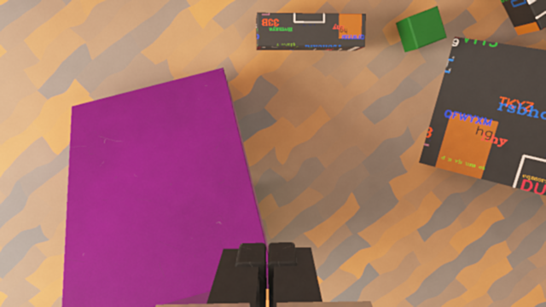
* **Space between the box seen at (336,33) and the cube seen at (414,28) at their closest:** 28 millimetres
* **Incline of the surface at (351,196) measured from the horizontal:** 0°
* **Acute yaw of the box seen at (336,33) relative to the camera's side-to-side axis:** 0°
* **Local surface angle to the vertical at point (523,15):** 0°
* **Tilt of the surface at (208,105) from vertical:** 49°
